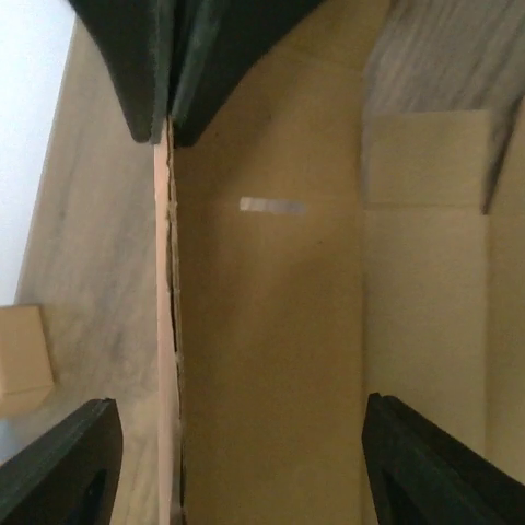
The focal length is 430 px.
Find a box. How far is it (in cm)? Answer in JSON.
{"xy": [9, 349], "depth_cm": 50.3}
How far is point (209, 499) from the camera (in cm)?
14.0
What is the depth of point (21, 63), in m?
0.50
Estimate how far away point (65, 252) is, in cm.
50.1
